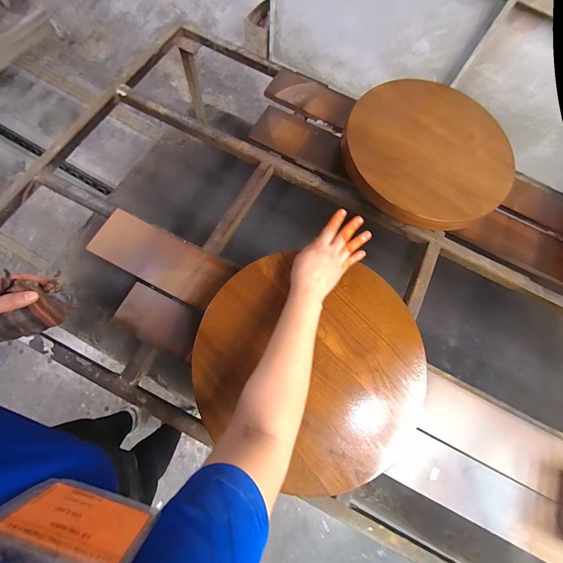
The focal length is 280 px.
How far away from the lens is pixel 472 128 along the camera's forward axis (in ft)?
2.154

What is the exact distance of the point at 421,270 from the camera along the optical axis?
2.210ft

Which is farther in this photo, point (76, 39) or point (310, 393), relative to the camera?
point (76, 39)

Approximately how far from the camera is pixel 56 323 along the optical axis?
17.80 inches

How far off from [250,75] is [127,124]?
793 millimetres

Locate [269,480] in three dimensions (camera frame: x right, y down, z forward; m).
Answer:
(-0.013, 0.216, 0.299)

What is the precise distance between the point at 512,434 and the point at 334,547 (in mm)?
967

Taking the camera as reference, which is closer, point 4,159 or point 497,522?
point 497,522

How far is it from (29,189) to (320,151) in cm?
74.0

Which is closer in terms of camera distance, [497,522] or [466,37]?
[497,522]

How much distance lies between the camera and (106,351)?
880 mm

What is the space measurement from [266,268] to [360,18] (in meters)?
1.597

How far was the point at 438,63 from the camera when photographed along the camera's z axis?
1.356 meters

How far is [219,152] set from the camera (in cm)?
104.4

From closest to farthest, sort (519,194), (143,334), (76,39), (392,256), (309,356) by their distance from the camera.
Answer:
(309,356)
(143,334)
(519,194)
(392,256)
(76,39)

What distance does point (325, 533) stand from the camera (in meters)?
1.122

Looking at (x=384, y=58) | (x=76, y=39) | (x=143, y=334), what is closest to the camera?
(x=143, y=334)

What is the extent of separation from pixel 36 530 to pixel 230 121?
135.1 cm

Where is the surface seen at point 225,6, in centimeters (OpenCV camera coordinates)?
(-38.5, -189.9, 190.5)

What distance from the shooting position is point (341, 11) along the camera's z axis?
1.387m

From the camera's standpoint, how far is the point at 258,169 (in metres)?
0.726

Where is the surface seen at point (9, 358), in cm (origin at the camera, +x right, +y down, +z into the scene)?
(-118.7, 33.8, 120.5)

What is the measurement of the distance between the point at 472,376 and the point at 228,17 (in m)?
2.604
